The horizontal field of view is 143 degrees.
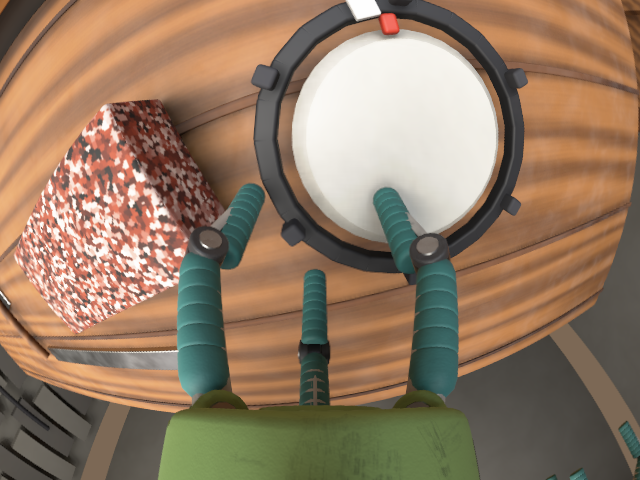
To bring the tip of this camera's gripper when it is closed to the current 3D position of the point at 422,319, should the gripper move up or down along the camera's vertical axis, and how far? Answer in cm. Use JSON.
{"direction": "down", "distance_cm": 2.4}

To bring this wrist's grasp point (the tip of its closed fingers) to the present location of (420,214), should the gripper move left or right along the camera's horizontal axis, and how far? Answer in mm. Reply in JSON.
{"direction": "right", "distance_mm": 56}

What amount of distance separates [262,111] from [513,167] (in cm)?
14.4

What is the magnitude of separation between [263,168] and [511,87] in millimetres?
143

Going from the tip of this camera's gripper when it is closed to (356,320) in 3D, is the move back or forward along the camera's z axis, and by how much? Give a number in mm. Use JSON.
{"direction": "forward", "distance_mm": 110}

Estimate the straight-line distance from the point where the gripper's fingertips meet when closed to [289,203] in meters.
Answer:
0.02

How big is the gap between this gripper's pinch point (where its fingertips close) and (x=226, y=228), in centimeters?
5.3

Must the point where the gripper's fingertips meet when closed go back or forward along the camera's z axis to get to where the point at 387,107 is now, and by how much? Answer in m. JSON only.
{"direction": "back", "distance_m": 0.024}

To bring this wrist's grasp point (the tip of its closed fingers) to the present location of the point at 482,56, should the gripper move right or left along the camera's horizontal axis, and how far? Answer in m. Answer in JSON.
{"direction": "right", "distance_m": 0.087}

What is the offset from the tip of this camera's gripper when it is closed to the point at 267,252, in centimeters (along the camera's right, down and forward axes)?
(-4.0, 1.1, 7.0)

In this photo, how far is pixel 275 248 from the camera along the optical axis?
0.20 meters

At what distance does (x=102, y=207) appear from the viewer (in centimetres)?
10.9

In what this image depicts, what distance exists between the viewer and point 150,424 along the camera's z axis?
1.53 metres

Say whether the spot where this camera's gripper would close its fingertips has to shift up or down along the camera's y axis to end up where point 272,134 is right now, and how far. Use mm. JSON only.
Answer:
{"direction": "up", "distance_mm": 47}

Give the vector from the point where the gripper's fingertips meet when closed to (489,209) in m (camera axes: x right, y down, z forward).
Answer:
(0.105, -0.017, 0.003)

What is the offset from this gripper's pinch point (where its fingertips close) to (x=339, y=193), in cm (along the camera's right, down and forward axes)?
(1.1, -2.2, -0.4)

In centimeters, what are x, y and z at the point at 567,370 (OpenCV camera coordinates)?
(181.6, 95.8, 106.9)

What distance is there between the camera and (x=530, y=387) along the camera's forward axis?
1.14 m

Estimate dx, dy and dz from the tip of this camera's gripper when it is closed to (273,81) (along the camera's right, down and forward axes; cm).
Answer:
(-1.8, -6.5, -3.8)

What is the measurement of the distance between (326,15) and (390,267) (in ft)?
0.45
